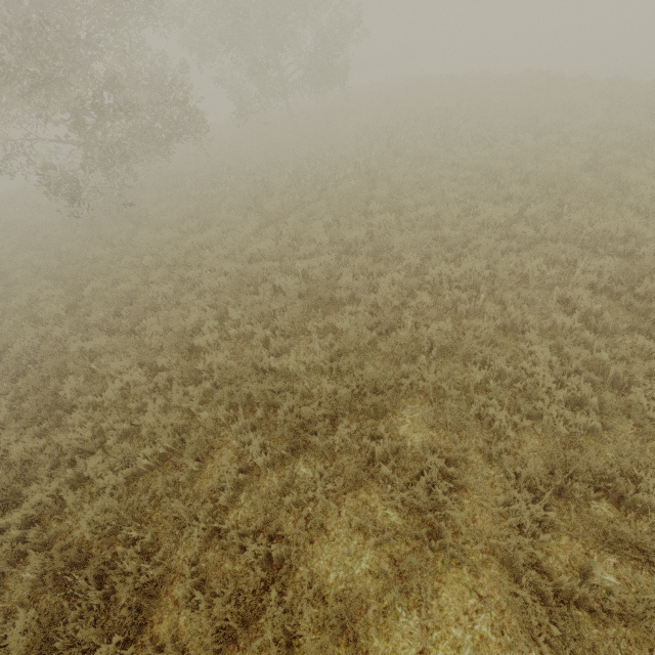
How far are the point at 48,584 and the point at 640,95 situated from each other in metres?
22.6

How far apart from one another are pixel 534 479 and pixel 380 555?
209cm

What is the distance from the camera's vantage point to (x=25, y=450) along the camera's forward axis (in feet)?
18.6

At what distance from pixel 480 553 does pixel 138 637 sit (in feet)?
12.9

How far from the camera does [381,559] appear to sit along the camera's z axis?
3.78 meters

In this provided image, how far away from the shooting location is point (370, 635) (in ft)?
10.9

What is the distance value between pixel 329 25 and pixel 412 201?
2139 centimetres

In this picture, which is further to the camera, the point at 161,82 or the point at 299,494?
the point at 161,82

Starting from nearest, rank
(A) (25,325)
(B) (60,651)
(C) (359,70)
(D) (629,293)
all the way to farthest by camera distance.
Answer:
(B) (60,651) < (D) (629,293) < (A) (25,325) < (C) (359,70)

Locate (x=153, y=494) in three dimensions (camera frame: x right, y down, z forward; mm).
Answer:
(-2541, 2437, 4770)

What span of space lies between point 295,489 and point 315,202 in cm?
1040

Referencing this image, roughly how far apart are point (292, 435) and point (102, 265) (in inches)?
362

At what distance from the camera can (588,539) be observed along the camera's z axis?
3539 millimetres

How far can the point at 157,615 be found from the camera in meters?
3.51

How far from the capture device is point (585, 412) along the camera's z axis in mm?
4246

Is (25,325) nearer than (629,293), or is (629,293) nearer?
(629,293)

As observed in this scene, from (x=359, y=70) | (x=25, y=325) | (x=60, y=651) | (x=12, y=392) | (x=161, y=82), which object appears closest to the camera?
(x=60, y=651)

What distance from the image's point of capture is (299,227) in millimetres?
9570

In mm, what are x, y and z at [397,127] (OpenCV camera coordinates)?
(3458, -9870, 16156)

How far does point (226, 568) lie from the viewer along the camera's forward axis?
4012 millimetres

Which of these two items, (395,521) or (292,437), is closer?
(395,521)

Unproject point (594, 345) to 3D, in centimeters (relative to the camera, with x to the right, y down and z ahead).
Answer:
(418, 28, 513)

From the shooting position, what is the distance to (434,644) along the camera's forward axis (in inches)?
125
